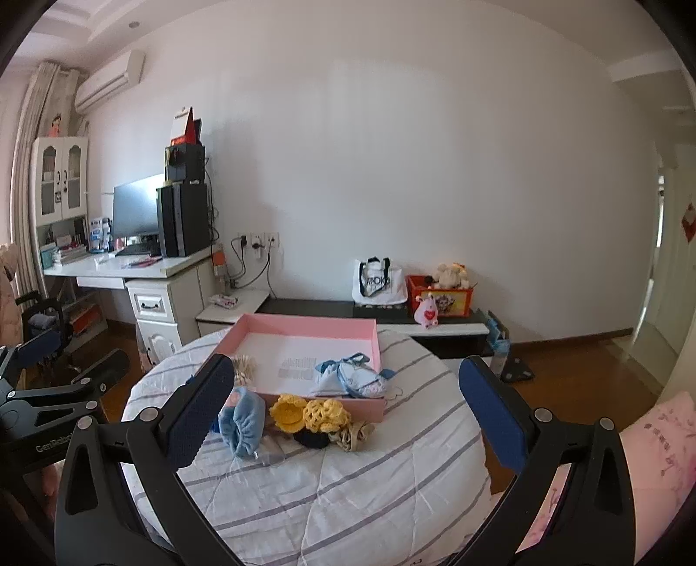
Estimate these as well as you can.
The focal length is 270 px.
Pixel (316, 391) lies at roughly 0.9 feet from the camera.
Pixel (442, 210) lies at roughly 4.2 feet from the camera.
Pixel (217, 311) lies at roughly 4.0 feet from the camera.
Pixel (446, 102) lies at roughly 3.6 feet from the camera.
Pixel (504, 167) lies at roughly 3.9 feet from the camera.
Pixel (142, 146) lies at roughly 4.0 feet from the camera.
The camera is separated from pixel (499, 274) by 4.5 feet.
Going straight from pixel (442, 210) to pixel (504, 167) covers 1.5 feet.
